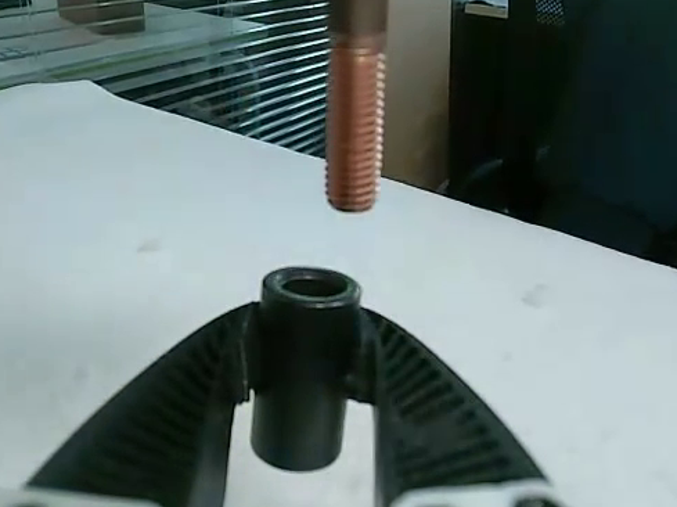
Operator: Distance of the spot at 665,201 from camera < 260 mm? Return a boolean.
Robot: false
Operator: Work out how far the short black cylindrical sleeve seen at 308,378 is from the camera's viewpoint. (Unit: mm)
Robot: 110 mm
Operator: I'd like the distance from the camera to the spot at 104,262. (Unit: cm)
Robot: 39.4 cm
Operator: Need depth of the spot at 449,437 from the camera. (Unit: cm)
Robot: 8.9 cm
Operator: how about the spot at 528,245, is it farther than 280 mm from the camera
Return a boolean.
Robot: true
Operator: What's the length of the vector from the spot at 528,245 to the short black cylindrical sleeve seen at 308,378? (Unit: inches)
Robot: 13.8 in
